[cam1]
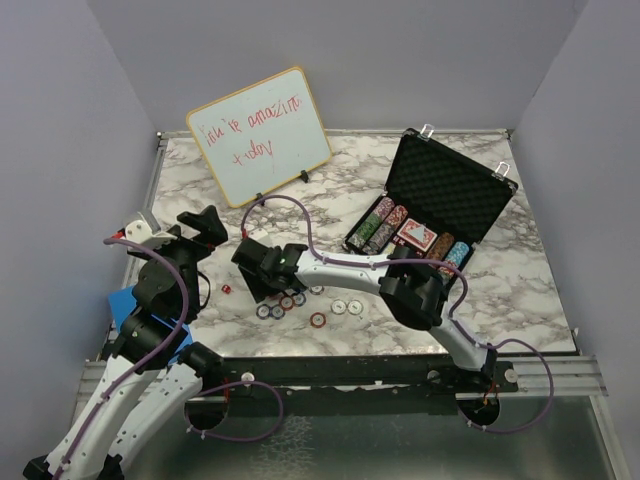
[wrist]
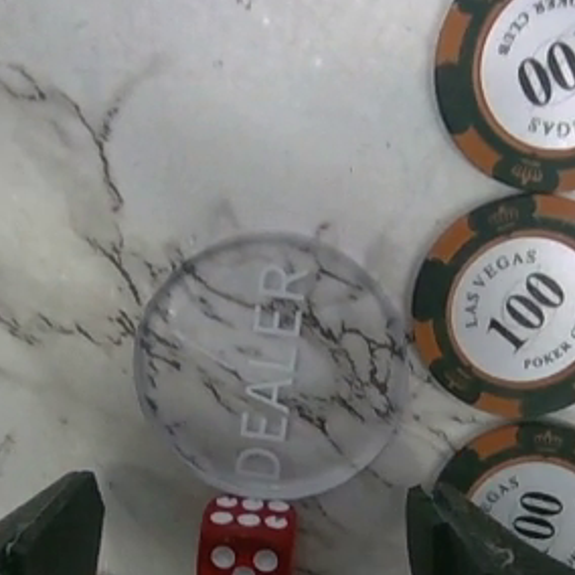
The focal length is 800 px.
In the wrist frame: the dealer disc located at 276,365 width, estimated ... 0.050 m
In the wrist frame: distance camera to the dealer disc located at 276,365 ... 0.149 m
